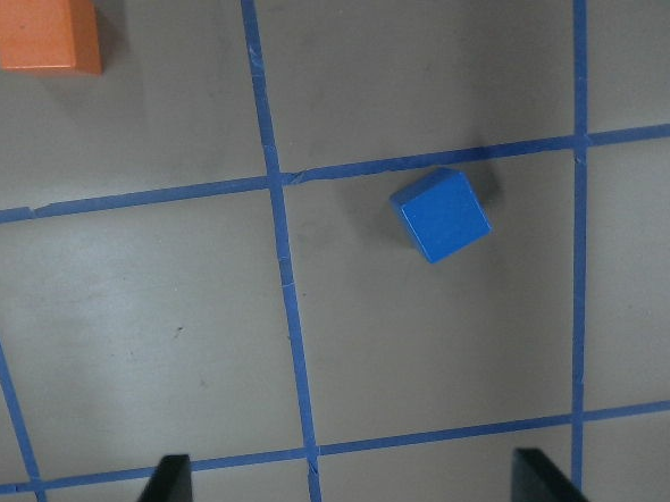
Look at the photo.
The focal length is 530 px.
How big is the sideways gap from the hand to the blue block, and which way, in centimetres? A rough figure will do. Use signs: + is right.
8
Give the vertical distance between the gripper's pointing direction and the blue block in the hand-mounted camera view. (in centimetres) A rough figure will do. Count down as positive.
-8
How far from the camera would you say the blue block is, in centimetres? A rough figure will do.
36
